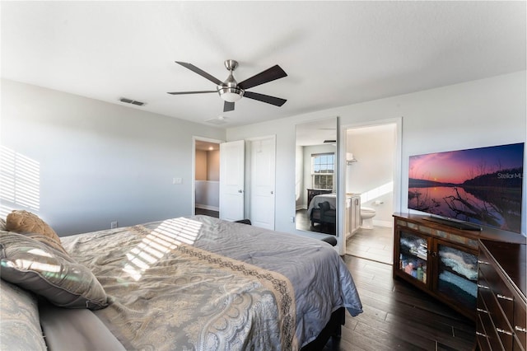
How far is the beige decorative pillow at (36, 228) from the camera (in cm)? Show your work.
Edge pixels: (5, 223), (59, 237)
True size ≈ 34.0 cm
Size in pixels = √((59 - 5)² + (237 - 223)²) = 56 px
Focal length ≈ 220 px
Distance = focal length × true size / size in pixels = 220 × 34.0 / 56 = 133.6 cm
